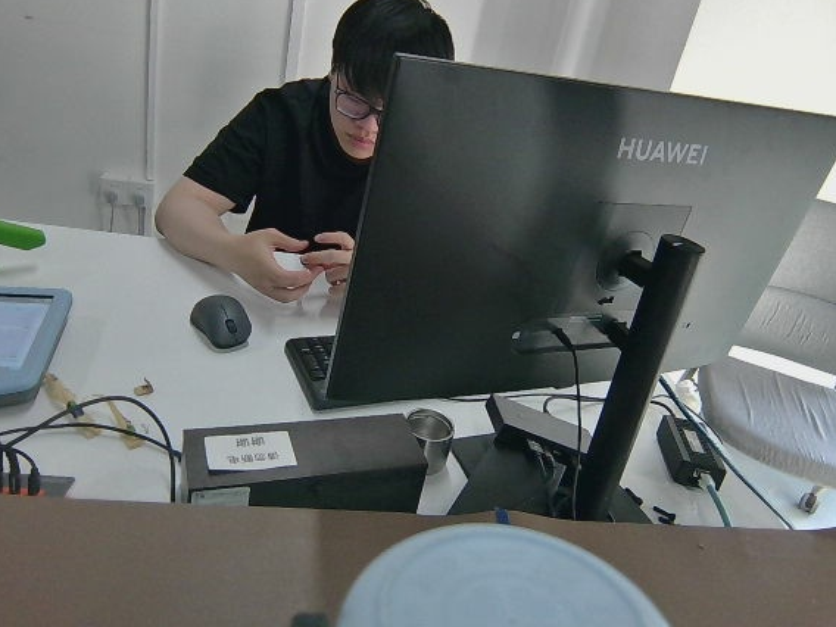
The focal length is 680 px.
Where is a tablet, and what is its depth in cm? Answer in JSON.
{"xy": [2, 331], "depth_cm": 79.3}
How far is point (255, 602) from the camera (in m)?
0.462
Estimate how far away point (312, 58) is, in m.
2.226
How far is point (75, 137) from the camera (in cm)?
222.4
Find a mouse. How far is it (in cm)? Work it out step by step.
Pixel: (218, 314)
Edge pixels: (206, 337), (240, 303)
Apparent size = √((240 - 206)² + (337 - 303)²) = 48 px
Physical size ≈ 6.4 cm
Distance = focal length · physical size / apparent size = 680 · 6.4 / 48 = 90.7 cm
